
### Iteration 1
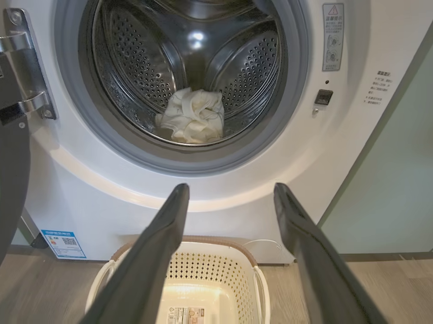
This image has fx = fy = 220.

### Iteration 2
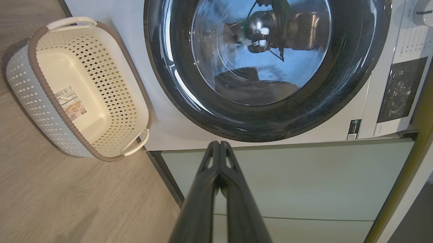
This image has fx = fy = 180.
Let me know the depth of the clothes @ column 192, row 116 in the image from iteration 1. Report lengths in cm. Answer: Around 47.2 cm.
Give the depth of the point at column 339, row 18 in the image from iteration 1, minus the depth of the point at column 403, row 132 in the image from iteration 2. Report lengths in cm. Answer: -18.5 cm.
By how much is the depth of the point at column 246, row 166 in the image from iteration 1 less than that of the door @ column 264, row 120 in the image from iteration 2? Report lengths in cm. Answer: 6.6 cm.
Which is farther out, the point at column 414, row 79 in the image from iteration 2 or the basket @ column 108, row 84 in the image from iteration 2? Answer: The basket @ column 108, row 84 in the image from iteration 2.
